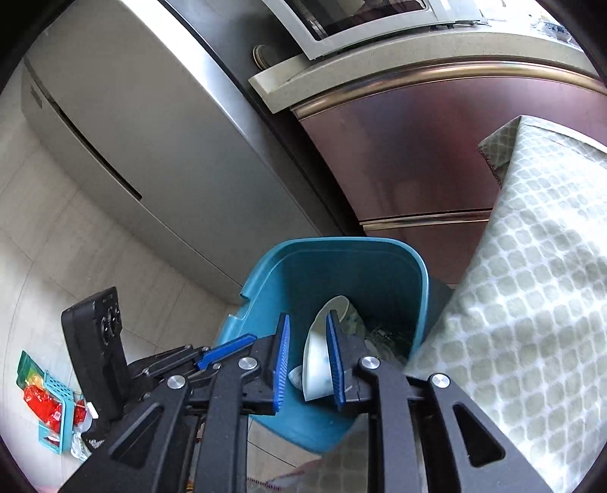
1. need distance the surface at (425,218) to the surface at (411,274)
35.8 centimeters
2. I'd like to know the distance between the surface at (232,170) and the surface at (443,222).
47.5 centimeters
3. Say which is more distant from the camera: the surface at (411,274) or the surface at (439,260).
the surface at (439,260)
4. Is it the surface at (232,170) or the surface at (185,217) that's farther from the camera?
the surface at (185,217)
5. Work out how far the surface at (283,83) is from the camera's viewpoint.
33.9 centimeters
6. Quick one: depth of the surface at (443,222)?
46.5 centimeters
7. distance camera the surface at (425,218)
48.5 centimeters
